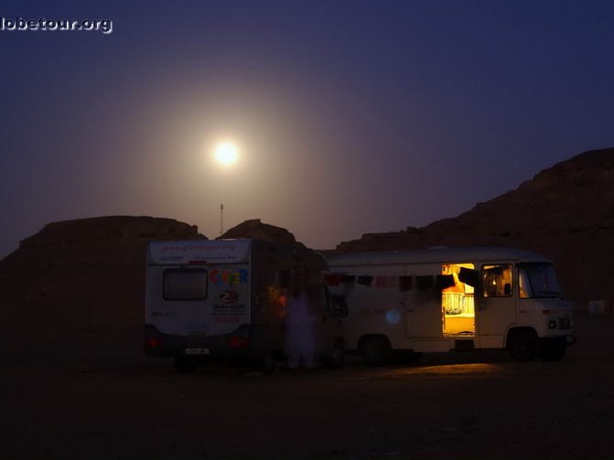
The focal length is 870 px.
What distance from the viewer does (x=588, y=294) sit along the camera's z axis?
254ft

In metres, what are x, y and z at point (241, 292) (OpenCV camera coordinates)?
(-1.27, 1.20, 16.84)

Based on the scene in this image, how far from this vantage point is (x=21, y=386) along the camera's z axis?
622 inches

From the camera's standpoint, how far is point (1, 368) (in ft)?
64.5

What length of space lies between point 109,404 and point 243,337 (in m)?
4.08

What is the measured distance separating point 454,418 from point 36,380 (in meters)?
9.18

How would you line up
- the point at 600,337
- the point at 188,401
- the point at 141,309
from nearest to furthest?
1. the point at 188,401
2. the point at 600,337
3. the point at 141,309

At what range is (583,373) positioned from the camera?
53.2 feet

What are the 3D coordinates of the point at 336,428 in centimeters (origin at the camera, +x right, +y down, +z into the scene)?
(35, 237, 1041)

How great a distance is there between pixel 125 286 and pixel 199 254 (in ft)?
157

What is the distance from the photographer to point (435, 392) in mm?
13725

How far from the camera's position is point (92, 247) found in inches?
3152

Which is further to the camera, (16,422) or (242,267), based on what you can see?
(242,267)

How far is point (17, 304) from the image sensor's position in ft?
220

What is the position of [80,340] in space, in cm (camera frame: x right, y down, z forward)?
(-827, 405, 3206)

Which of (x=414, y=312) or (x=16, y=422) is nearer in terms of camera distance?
(x=16, y=422)

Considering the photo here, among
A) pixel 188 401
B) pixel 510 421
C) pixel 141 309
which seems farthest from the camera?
pixel 141 309

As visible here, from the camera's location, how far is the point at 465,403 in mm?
12246

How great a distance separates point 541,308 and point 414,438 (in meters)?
11.0

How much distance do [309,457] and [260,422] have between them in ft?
8.57

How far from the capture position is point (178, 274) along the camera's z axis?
17430mm

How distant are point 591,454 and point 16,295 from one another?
6874 cm

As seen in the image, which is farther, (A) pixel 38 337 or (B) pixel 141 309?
(B) pixel 141 309
